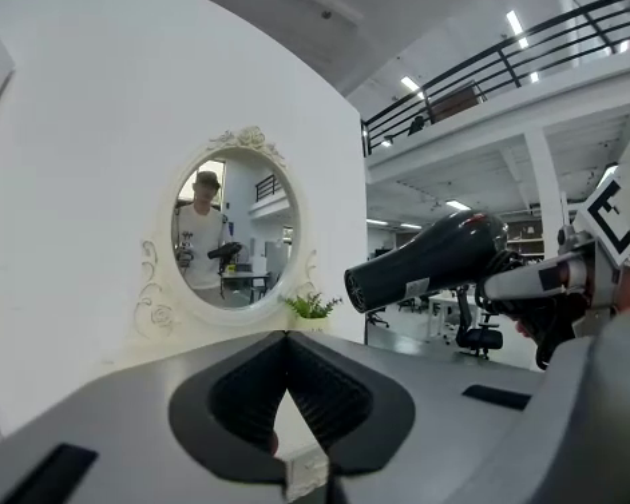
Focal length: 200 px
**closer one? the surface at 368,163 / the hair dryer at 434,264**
the hair dryer at 434,264

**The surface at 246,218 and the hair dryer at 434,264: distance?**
25.0 in

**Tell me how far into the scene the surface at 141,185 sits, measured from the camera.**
17.8 in

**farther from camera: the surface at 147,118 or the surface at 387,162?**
the surface at 387,162

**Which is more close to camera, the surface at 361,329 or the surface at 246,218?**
the surface at 246,218

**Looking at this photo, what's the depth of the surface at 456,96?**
85.1 in

